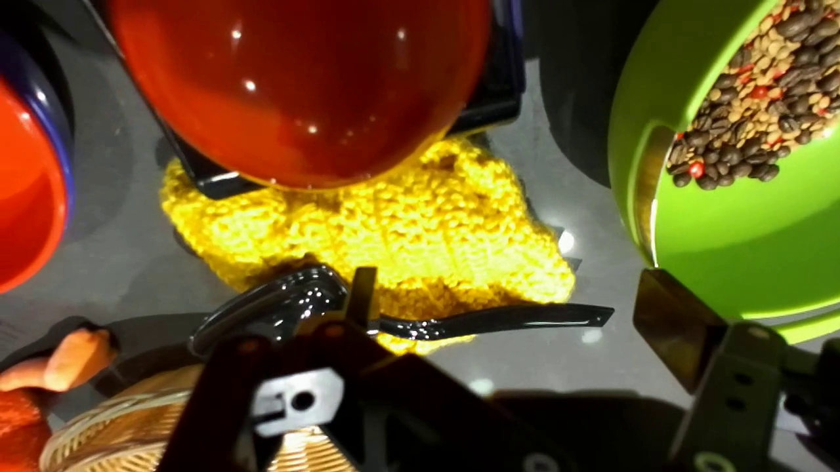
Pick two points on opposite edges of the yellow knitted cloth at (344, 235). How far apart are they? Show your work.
Real size ≈ 15.8 cm
Endpoints: (191, 248), (536, 221)
Size in the image = √((536 - 191)² + (248 - 221)²) = 346 px
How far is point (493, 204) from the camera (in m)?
0.210
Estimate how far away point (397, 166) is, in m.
0.135
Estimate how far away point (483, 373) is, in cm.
36.9
